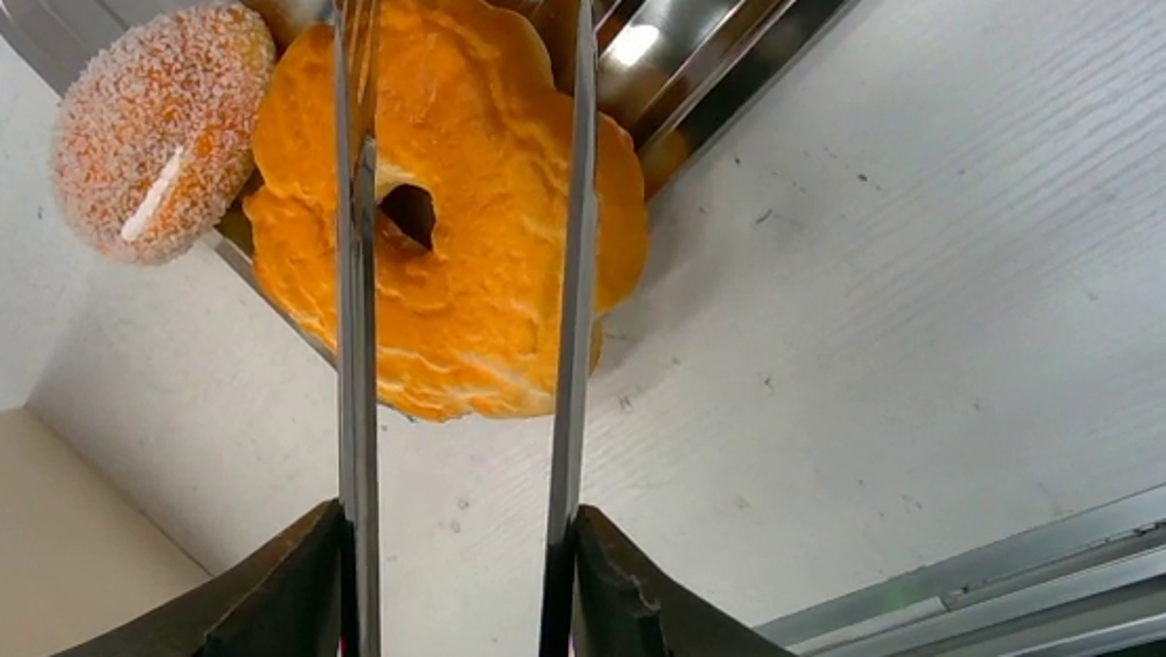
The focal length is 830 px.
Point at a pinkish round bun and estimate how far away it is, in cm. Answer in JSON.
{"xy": [152, 161], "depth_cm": 27.3}
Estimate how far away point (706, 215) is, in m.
0.252
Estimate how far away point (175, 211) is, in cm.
28.1
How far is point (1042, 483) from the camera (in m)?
0.247
